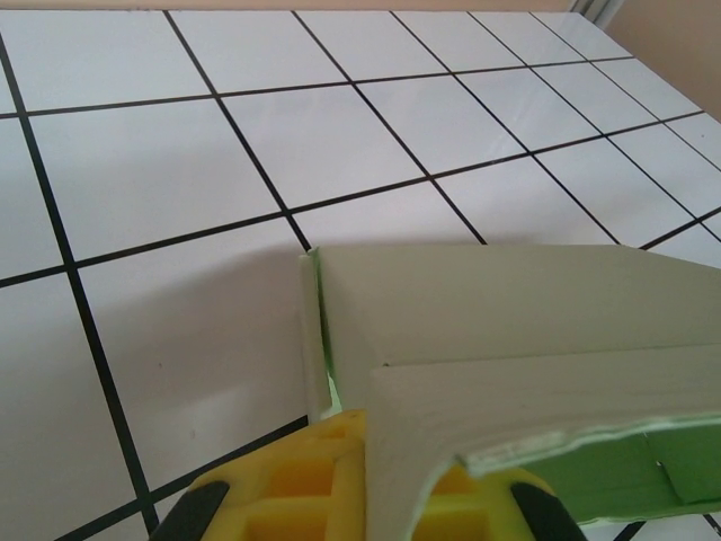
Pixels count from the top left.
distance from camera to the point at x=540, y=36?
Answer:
Approx. 47.0cm.
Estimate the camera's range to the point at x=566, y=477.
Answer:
Approx. 17.7cm.
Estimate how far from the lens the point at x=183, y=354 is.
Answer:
Approx. 17.6cm.
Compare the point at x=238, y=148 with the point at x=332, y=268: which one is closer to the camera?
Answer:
The point at x=332, y=268.
